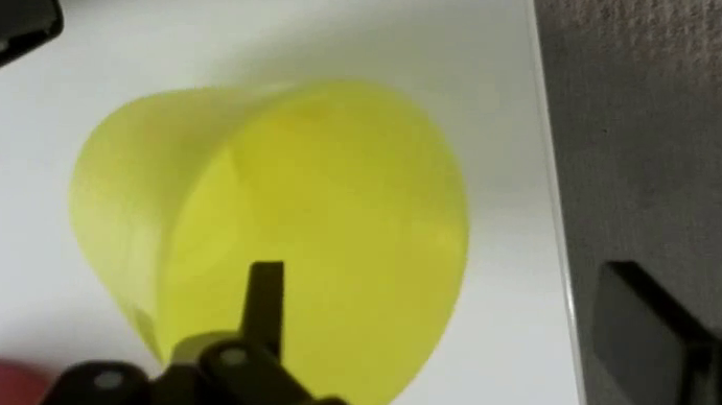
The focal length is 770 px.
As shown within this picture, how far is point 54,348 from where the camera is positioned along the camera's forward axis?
26.3 centimetres

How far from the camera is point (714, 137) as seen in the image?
0.994m

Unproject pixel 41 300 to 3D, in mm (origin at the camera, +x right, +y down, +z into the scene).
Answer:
(-110, 34, 255)

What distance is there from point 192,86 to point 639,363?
139mm

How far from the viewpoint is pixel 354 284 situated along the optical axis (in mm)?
188

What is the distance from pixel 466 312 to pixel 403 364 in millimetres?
77

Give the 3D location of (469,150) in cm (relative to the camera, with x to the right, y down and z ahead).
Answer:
(3.1, -1.5, 22.2)

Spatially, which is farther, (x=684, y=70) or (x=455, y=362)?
(x=684, y=70)

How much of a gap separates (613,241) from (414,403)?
870 mm

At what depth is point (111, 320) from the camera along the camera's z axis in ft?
0.841

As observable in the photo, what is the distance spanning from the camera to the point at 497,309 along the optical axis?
9.59 inches

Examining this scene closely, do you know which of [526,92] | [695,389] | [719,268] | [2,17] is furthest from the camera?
[719,268]

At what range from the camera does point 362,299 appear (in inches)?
7.30

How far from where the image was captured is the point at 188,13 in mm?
210

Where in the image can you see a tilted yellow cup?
(274, 189)

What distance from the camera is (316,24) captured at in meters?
0.209

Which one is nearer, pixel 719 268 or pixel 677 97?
pixel 677 97
